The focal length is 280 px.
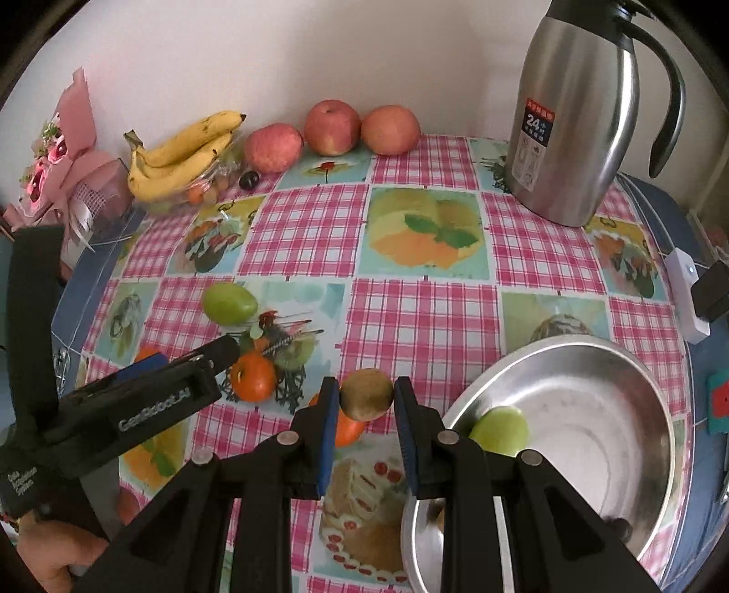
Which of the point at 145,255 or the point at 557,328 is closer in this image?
the point at 557,328

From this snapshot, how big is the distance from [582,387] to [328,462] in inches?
7.89

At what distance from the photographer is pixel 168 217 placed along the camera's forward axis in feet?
1.13

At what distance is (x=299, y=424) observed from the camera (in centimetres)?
8.8

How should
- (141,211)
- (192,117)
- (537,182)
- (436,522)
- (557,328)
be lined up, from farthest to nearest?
(141,211) > (192,117) > (537,182) > (557,328) > (436,522)

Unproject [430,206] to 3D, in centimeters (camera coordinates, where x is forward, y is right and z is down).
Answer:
(25.9, 6.7, -10.6)

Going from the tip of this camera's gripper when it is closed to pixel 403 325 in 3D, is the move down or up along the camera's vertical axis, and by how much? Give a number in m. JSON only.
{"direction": "up", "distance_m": 0.027}

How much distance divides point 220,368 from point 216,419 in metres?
0.09

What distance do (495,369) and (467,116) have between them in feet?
1.11

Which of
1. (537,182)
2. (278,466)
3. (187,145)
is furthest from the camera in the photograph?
(187,145)

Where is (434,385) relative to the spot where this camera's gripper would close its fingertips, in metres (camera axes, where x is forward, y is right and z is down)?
(0.060, 0.050, 0.014)

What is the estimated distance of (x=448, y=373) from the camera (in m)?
0.19

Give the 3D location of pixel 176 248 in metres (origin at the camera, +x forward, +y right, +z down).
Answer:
(0.297, -0.243, -0.085)

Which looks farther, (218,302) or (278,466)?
(218,302)

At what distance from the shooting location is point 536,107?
0.16 metres

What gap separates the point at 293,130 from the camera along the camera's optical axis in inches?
11.69

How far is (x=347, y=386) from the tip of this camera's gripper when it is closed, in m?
0.01

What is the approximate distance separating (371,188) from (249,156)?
0.17 meters

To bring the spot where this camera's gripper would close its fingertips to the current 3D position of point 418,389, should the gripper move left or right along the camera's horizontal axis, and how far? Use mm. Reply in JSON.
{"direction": "right", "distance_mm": 37}

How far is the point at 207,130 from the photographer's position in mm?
271

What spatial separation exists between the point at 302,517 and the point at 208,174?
0.38 meters

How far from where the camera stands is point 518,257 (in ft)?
0.72

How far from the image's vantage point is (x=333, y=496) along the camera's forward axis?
0.538 ft

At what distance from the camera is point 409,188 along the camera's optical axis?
0.28 m

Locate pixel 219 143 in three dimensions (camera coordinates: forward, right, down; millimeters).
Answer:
(300, -201, -238)

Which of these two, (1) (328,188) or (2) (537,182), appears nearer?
(2) (537,182)

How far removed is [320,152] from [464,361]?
0.31 meters
